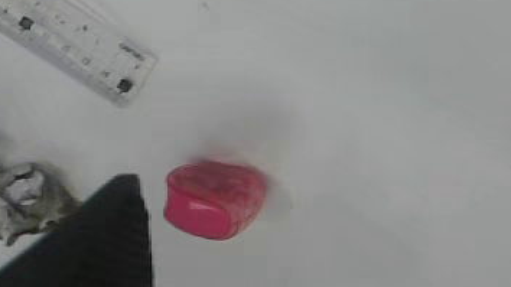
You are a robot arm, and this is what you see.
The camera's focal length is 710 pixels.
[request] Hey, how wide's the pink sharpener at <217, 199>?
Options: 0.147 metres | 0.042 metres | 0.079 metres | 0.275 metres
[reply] 0.042 metres
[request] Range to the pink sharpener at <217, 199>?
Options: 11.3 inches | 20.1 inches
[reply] 11.3 inches
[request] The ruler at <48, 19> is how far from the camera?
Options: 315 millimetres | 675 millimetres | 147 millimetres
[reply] 315 millimetres
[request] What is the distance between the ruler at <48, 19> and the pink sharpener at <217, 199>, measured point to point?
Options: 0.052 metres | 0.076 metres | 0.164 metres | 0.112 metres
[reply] 0.112 metres
